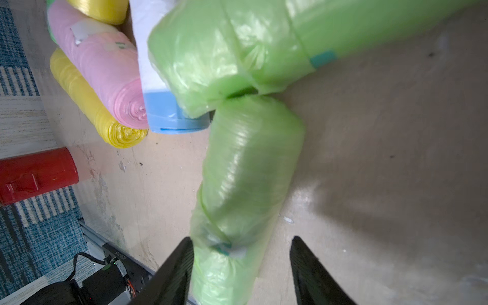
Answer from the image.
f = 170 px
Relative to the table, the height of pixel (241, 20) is 1.9 inches.
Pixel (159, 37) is 2.0 inches above the table.
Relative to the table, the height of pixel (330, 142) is 0.0 inches.
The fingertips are 1.7 inches off the table.
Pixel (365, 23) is 1.4 inches above the table.
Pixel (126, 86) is 1.7 inches above the table.
